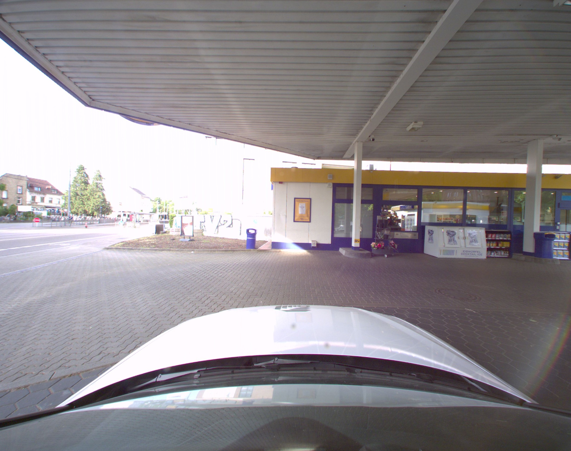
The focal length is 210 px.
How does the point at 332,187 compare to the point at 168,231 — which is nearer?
the point at 332,187

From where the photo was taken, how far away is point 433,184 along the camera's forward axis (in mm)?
9081

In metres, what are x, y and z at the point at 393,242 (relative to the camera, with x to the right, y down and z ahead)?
(4.03, 0.70, 8.27)

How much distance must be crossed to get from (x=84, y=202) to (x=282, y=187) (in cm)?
7850

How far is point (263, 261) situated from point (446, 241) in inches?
277

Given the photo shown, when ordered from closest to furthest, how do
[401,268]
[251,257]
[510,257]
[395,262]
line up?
1. [401,268]
2. [395,262]
3. [251,257]
4. [510,257]

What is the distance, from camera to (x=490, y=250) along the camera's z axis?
9058 mm

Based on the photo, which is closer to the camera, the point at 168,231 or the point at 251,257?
the point at 251,257

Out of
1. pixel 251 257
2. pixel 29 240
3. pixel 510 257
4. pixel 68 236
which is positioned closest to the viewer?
pixel 251 257

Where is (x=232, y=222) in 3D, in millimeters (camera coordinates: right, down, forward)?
(-4414, -136, 16411)

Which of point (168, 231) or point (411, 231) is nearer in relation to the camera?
point (411, 231)

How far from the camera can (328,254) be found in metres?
8.46

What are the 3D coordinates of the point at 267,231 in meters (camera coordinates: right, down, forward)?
(-1.48, 0.48, 14.29)

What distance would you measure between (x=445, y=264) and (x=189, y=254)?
9.57 m

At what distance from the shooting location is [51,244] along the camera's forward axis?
44.1 feet

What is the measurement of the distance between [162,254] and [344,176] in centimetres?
860

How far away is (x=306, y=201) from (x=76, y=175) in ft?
274

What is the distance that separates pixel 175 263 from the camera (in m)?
7.37

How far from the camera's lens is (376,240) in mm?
8479

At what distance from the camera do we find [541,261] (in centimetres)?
768

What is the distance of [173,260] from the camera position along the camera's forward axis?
8.05 m

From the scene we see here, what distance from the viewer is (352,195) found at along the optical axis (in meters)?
9.29

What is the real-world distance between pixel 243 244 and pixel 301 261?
210 inches
